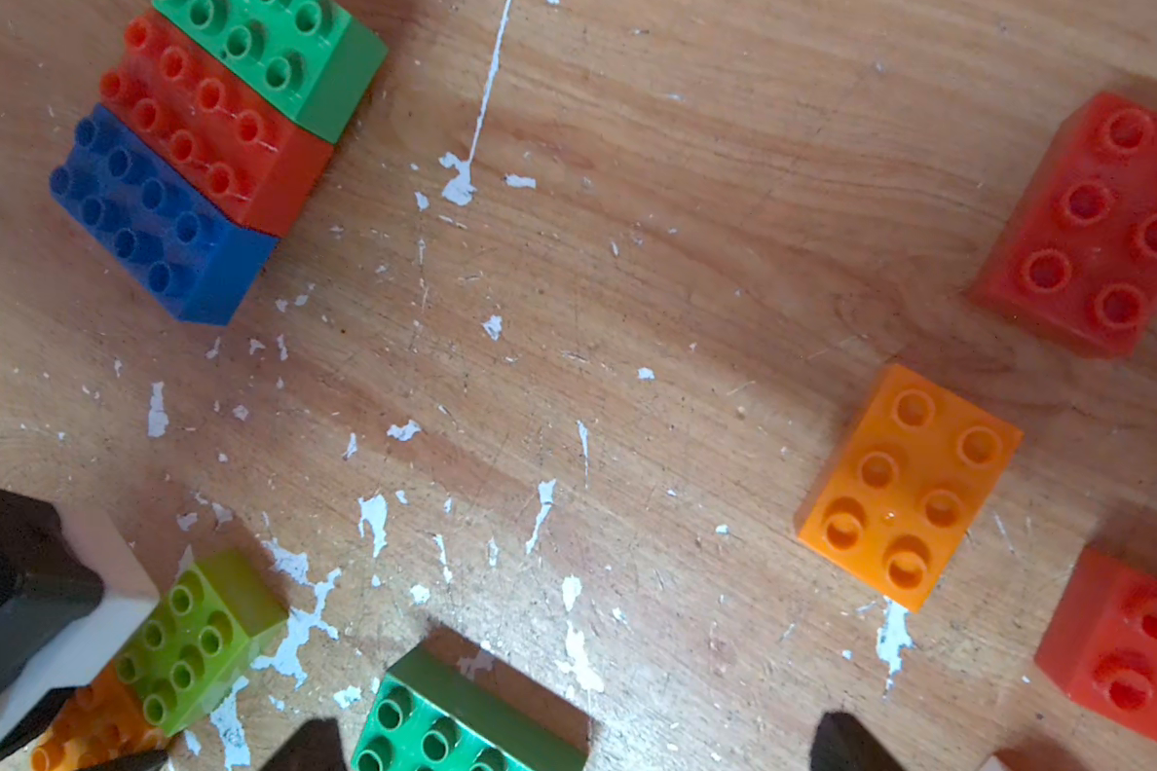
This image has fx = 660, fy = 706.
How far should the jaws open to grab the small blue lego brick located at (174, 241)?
Roughly 30 mm.
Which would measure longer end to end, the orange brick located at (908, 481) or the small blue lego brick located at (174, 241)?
The small blue lego brick.
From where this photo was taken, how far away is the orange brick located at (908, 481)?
Roughly 159 mm.
